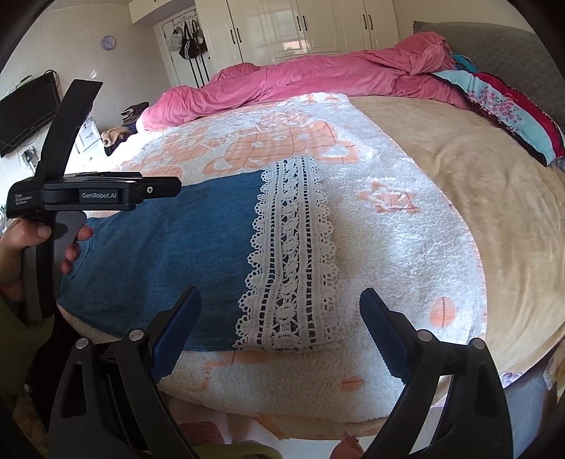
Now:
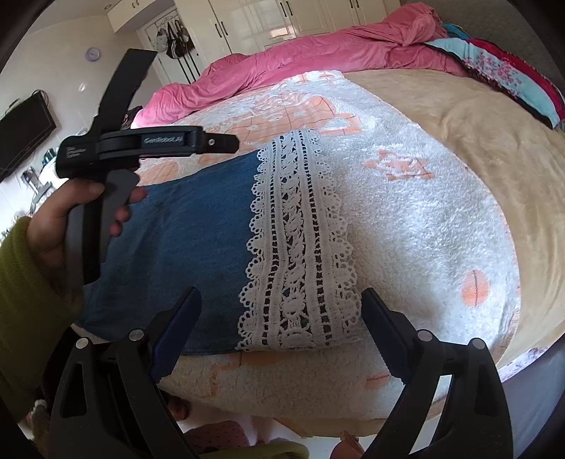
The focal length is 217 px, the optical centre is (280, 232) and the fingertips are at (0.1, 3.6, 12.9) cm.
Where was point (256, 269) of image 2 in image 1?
[254, 280]
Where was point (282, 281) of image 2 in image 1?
[277, 292]
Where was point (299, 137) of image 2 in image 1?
[301, 164]
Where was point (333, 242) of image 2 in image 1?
[323, 263]
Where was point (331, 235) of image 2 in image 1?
[321, 257]
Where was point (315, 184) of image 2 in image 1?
[312, 211]
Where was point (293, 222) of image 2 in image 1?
[289, 243]
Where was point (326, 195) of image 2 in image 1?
[320, 222]
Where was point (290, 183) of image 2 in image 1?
[290, 207]
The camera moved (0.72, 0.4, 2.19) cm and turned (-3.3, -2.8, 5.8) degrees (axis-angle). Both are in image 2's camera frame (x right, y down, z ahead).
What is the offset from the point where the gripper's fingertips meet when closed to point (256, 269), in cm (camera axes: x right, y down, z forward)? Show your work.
Match in image 1: (254, 280)
Lens distortion: small
Without the rotation = (254, 280) rotated by (3.3, 2.8, -5.8) degrees = (269, 269)
Shift in x = 269 - 256 = 13 px
Pixels from centre = 269 - 280 = -11 px
Depth = (focal length × move right - pixels from centre × move ahead) / shift = (217 × 0.72 - (-11) × 2.19) / 13 = (156.24 - (-24.09)) / 13 = 180.33 / 13 = 13.9 cm
Right of the camera = (x - centre x) × depth / focal length = (256 - 280) × 13.9 / 217 = -1.5 cm
Down from the camera = (y - centre y) × depth / focal length = (269 - 232) × 13.9 / 217 = 2.4 cm
Offset = (right, down, depth) - fingertips = (-1.5, 2.4, 13.9) - (0.1, 3.6, 12.9) = (-1.6, -1.2, 1.0) cm
Between the fingers? maybe
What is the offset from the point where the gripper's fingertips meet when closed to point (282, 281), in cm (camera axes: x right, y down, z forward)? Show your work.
Match in image 1: (277, 292)
Lens distortion: small
Without the rotation = (277, 292) rotated by (3.3, 2.8, -5.8) degrees = (293, 278)
Shift in x = 293 - 282 = 11 px
Pixels from centre = 293 - 280 = 13 px
Depth = (focal length × move right - pixels from centre × move ahead) / shift = (217 × 0.72 - 13 × 2.19) / 11 = (156.24 - 28.47) / 11 = 127.77 / 11 = 11.6 cm
Right of the camera = (x - centre x) × depth / focal length = (282 - 280) × 11.6 / 217 = 0.1 cm
Down from the camera = (y - centre y) × depth / focal length = (281 - 232) × 11.6 / 217 = 2.6 cm
Offset = (right, down, depth) - fingertips = (0.1, 2.6, 11.6) - (0.1, 3.6, 12.9) = (0.0, -1.0, -1.3) cm
Between the fingers? maybe
